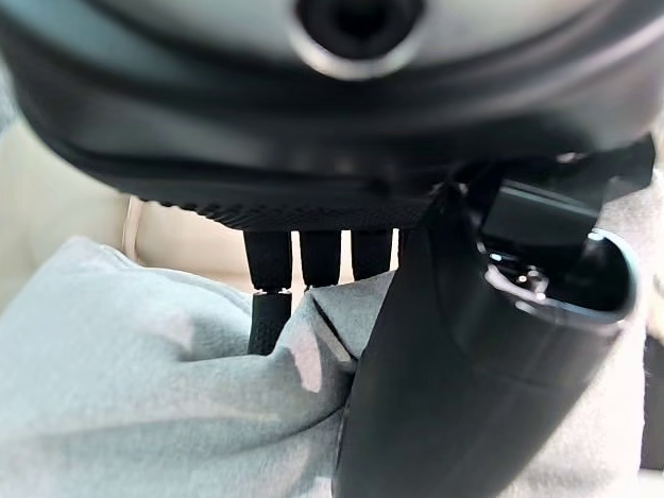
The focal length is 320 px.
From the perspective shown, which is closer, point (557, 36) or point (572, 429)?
point (557, 36)

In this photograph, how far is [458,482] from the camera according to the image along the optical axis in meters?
0.082

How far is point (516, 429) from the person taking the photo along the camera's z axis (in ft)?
0.237

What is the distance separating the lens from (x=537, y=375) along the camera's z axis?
0.066 meters

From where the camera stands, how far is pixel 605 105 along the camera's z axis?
5.3cm

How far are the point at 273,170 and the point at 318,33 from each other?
0.079 ft

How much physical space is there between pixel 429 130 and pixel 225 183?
4.2 cm

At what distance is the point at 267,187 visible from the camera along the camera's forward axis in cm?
6.9

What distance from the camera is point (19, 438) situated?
0.103 meters

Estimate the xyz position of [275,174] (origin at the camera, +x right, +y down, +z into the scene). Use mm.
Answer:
(-11, -15, 65)

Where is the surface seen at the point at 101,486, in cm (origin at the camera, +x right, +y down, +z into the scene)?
(-7.0, 7.3, 9.9)

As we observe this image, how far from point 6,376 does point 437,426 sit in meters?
0.145

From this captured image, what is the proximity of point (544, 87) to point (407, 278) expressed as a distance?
48mm

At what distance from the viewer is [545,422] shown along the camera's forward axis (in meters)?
0.071

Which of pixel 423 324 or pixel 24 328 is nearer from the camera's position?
pixel 423 324

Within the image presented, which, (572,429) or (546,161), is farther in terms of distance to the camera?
(572,429)

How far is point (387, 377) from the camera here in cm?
8.7

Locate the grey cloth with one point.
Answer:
[132, 387]
